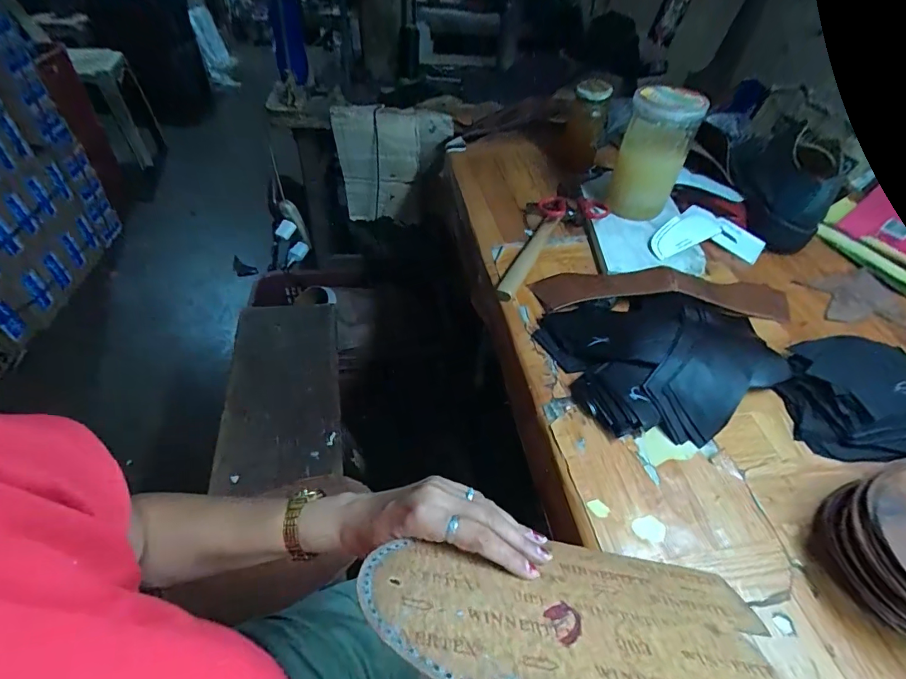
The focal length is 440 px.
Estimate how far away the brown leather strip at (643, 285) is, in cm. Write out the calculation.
Edge pixels: (529, 287), (786, 297)
Real size ≈ 33.0 cm
Apparent size = sqrt((786 - 529)^2 + (297 - 287)^2) = 257 px
Distance = focal length * real size / apparent size = 440 * 33.0 / 257 = 56.5 cm
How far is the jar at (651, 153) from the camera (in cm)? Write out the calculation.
Edge pixels: (677, 87), (620, 217)
Real size ≈ 21.0 cm
Apparent size = sqrt((677 - 620)^2 + (217 - 87)^2) = 142 px
Distance = focal length * real size / apparent size = 440 * 21.0 / 142 = 65.1 cm
